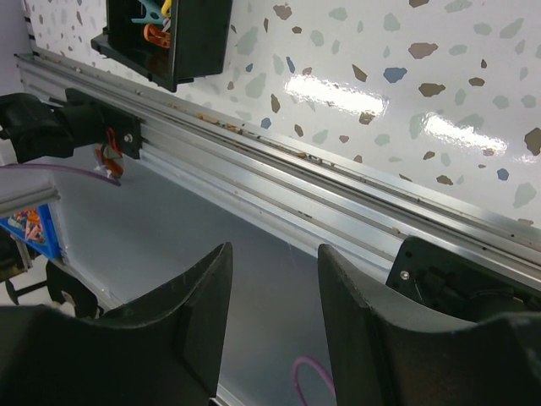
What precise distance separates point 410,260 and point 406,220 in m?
0.04

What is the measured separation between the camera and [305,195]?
374 millimetres

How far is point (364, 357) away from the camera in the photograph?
7.2cm

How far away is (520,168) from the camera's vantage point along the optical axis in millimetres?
248

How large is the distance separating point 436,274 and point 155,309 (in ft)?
0.98

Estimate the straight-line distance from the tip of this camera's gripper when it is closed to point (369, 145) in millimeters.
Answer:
197

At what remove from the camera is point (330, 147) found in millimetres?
334

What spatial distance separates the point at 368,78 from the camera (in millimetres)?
287

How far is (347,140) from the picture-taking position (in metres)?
0.32

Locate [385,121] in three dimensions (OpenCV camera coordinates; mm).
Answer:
(96, -77, 293)

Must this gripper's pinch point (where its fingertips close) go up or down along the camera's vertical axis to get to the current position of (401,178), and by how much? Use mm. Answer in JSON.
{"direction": "up", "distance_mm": 45}

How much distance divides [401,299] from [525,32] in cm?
23.3

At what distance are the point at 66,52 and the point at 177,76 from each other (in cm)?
37.5

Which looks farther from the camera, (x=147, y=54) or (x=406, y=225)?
(x=147, y=54)

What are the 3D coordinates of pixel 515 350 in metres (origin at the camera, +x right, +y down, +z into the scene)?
(0.023, 0.014, 0.032)

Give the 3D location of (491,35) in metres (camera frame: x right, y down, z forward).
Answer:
(0.149, -0.120, 0.229)

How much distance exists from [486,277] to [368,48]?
219 mm

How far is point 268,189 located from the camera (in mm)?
400

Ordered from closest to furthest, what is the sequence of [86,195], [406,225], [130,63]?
[406,225], [130,63], [86,195]

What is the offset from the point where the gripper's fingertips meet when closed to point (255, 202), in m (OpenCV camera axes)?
(-0.026, -0.025, 0.271)

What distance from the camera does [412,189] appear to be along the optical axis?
0.30 m

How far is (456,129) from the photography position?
0.862 feet

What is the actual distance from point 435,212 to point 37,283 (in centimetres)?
277.6

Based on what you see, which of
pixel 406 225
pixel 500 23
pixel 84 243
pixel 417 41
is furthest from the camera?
pixel 84 243

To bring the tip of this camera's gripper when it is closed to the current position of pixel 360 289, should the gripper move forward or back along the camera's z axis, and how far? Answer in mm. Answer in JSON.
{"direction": "back", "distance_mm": 58}
